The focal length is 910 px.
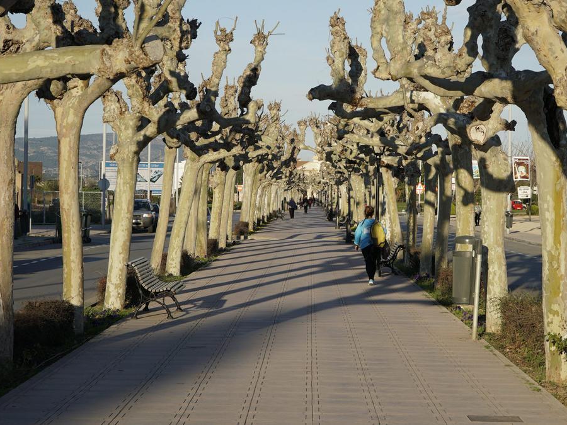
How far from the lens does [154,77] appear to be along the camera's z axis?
19579 millimetres

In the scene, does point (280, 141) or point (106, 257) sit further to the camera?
point (280, 141)

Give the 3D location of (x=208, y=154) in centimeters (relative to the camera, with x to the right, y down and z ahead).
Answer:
(-210, -162, 2553)

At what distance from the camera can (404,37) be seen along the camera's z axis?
46.5ft

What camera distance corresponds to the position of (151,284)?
14.8 metres

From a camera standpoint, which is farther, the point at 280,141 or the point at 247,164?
the point at 280,141

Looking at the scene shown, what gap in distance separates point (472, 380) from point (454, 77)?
4.66m

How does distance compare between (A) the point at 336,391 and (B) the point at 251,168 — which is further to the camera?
(B) the point at 251,168

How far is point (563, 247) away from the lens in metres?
9.44

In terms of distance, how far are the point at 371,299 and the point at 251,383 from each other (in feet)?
28.5

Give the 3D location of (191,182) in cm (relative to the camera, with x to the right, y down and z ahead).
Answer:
(-233, -77, 2326)

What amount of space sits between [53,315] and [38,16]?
12.4ft

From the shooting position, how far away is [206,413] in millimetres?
7950

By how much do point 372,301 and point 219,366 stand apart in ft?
24.4

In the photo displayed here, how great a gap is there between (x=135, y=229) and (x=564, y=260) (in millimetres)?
47335

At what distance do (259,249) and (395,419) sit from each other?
90.5 ft

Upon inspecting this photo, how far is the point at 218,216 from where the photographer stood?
118 feet

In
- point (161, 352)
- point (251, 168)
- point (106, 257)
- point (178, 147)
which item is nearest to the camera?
point (161, 352)

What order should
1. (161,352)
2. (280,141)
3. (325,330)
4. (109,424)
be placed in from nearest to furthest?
(109,424), (161,352), (325,330), (280,141)

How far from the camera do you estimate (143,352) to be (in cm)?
1125

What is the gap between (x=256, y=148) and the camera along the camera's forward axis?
4099cm

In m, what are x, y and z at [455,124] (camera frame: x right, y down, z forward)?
(2.61, -1.34, 13.78)

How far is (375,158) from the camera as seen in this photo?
32975mm
